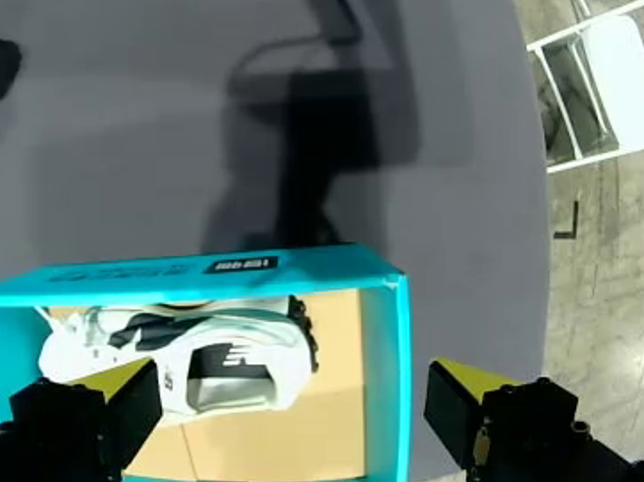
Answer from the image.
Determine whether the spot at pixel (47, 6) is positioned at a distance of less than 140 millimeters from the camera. No
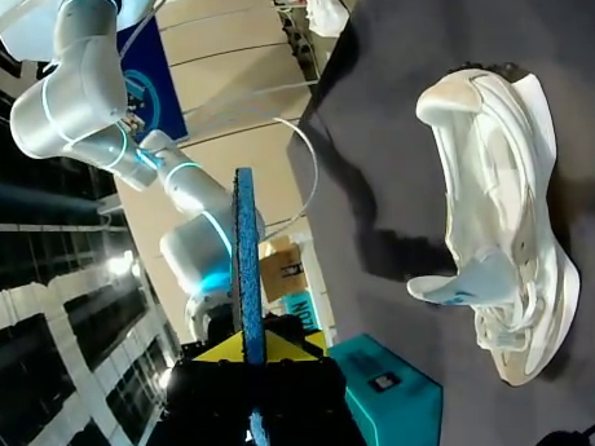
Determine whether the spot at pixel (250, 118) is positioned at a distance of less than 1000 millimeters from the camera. No
